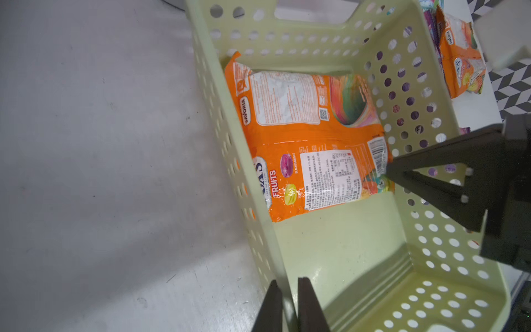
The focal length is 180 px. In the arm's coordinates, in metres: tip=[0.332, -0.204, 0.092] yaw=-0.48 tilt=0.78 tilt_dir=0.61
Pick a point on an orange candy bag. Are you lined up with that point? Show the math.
Orange candy bag: pixel (312, 127)
Going straight down, the gripper lands at: (282, 283)
Gap right in the picture ~ 0.052 m
Gap up in the picture ~ 0.110 m
Picture right, in the arm's axes = (cos(yaw), sin(yaw)) = (cos(-0.48), sin(-0.48)) = (0.887, -0.462)
Picture up, in the arm's axes = (-sin(yaw), cos(yaw)) = (0.462, 0.887)
Move = gap right * picture right + gap up * picture up = 0.052 * (0.887, -0.462) + 0.110 * (0.462, 0.887) = (0.097, 0.074) m
Target = tip + move = (0.332, -0.204) + (0.097, 0.074) = (0.429, -0.130) m
Length of the move = sqrt(0.097**2 + 0.074**2) = 0.122 m
Lined up (within 0.02 m)? 0.122 >= 0.02, so no
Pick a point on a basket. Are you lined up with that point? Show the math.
Basket: pixel (395, 269)
Going straight down, the gripper lands at: (282, 283)
Gap right in the picture ~ 0.186 m
Gap up in the picture ~ -0.026 m (measured in the arm's xy plane; from this camera angle, the point appears above the landing spot)
Picture right, in the arm's axes = (cos(yaw), sin(yaw)) = (cos(-0.48), sin(-0.48)) = (0.887, -0.462)
Picture up, in the arm's axes = (-sin(yaw), cos(yaw)) = (0.462, 0.887)
Move = gap right * picture right + gap up * picture up = 0.186 * (0.887, -0.462) + (-0.026) * (0.462, 0.887) = (0.153, -0.109) m
Target = tip + move = (0.332, -0.204) + (0.153, -0.109) = (0.485, -0.313) m
Length of the move = sqrt(0.153**2 + (-0.109)**2) = 0.188 m
Lined up (within 0.02 m)? 0.188 >= 0.02, so no
